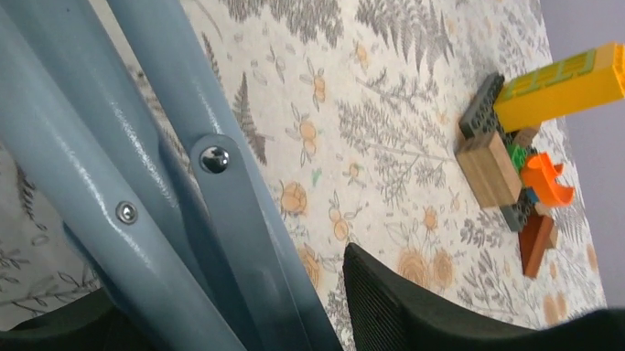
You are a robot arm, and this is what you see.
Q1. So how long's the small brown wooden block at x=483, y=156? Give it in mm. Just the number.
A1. 65

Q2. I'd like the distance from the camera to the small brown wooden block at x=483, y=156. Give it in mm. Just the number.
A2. 331

